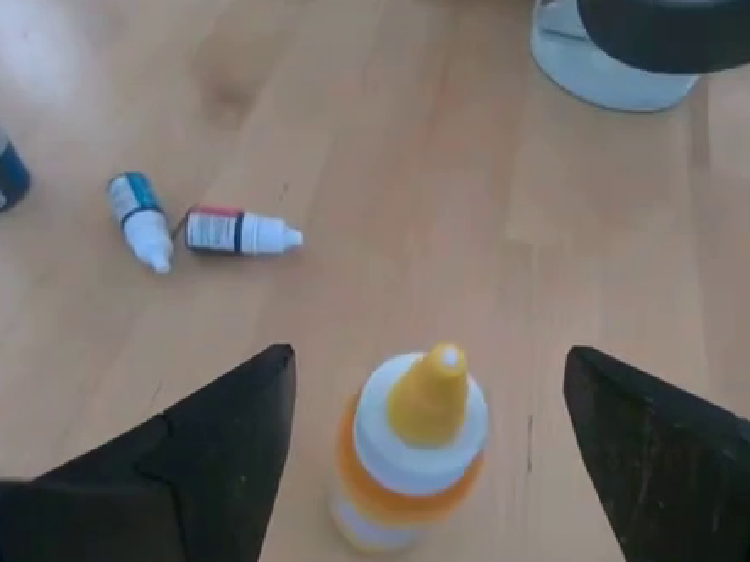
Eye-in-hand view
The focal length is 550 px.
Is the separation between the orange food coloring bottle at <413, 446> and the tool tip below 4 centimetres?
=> Yes.
